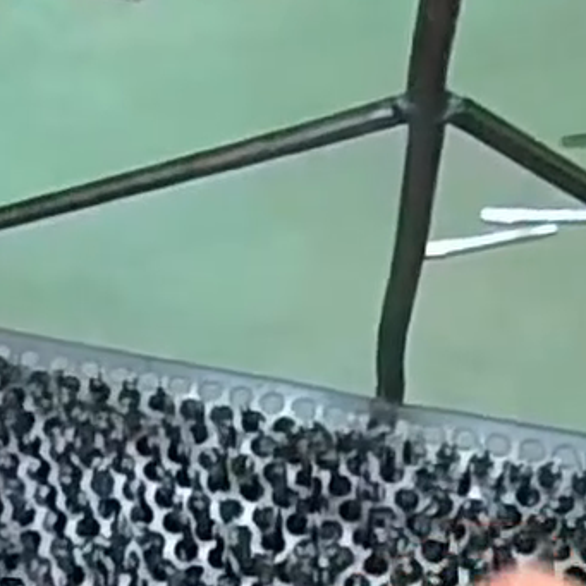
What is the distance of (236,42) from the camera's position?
64.6cm

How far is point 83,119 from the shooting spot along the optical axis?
0.620 metres

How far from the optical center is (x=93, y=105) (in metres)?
0.623

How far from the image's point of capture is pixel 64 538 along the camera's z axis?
0.394 m

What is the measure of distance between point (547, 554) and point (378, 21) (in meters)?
0.349

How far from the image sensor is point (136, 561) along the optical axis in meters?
0.390

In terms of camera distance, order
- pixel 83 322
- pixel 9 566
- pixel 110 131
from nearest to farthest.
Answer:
pixel 9 566
pixel 83 322
pixel 110 131

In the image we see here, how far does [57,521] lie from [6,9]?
0.349 m

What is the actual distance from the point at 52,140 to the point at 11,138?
0.070 feet

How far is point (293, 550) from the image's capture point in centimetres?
39.5

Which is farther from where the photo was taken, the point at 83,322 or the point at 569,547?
the point at 83,322

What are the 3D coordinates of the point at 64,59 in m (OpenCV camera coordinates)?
(-0.124, -0.127, 0.633)

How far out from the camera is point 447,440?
1.371 feet

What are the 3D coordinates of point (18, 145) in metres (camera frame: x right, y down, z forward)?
(-0.144, -0.077, 0.606)

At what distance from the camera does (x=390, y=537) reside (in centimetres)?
39.6

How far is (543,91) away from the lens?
60.6cm

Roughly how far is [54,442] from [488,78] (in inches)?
12.42

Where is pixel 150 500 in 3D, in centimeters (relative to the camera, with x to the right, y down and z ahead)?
(-5.0, 7.2, 40.3)

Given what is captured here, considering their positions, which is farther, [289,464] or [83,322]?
[83,322]

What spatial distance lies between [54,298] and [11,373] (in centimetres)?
10.9

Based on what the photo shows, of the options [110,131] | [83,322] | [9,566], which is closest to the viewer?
[9,566]

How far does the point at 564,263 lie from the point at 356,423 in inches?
6.40

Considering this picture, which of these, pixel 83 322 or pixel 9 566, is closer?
pixel 9 566
